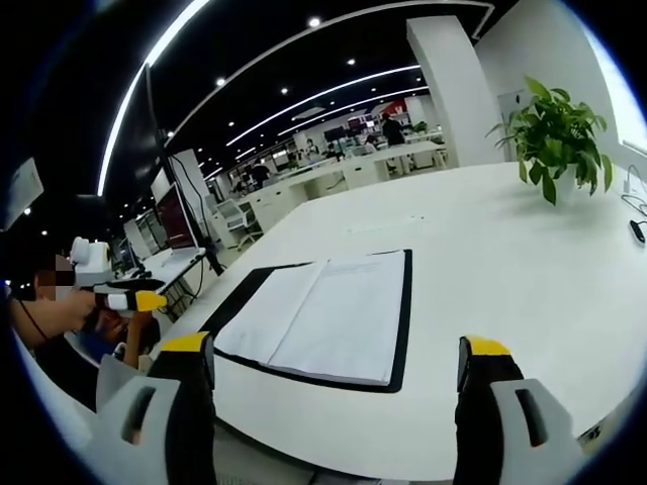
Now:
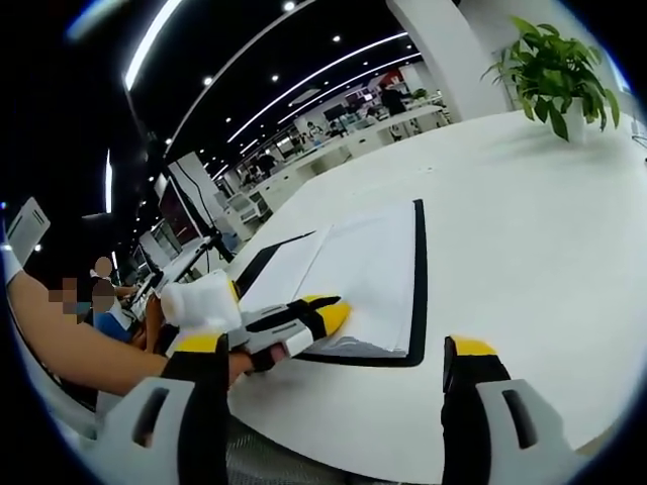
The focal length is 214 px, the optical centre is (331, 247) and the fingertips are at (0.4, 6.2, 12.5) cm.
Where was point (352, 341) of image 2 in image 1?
[340, 369]
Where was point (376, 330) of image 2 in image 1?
[362, 363]
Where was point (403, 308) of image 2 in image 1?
[388, 346]
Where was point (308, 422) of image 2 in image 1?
[292, 426]
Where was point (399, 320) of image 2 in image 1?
[384, 356]
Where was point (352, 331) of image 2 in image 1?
[340, 361]
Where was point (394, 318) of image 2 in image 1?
[379, 354]
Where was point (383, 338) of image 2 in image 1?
[369, 370]
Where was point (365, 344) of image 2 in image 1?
[351, 372]
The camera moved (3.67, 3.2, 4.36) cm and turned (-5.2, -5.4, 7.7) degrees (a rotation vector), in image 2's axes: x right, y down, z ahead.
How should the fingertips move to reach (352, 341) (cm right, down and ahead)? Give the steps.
In image 1: (340, 369)
Lens distortion: too large to triangulate
Depth ≈ 20.8 cm
Right of the camera ≈ 2.2 cm
Down from the camera ≈ 9.8 cm
From the fingertips = (right, down, depth) - fingertips = (2.2, 9.8, 20.8) - (0.4, 6.2, 12.5) = (1.8, 3.6, 8.3) cm
Would the fingertips close on that exact spot? no
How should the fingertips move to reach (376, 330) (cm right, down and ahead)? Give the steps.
In image 1: (362, 363)
Lens distortion: too large to triangulate
Depth ≈ 20.4 cm
Right of the camera ≈ 4.6 cm
Down from the camera ≈ 8.6 cm
From the fingertips = (right, down, depth) - fingertips = (4.6, 8.6, 20.4) - (0.4, 6.2, 12.5) = (4.2, 2.4, 7.9) cm
Would the fingertips close on that exact spot? no
